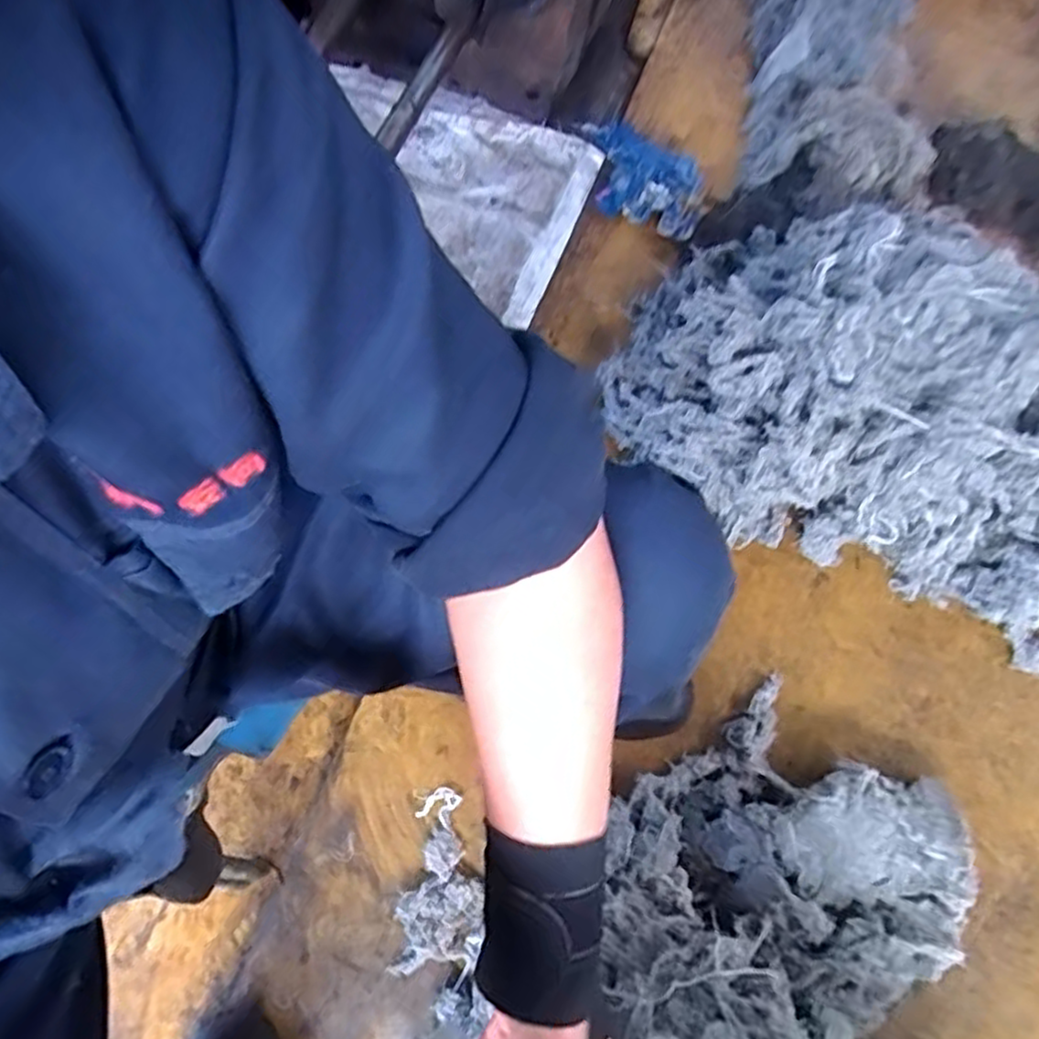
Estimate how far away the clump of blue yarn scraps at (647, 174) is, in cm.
103.9
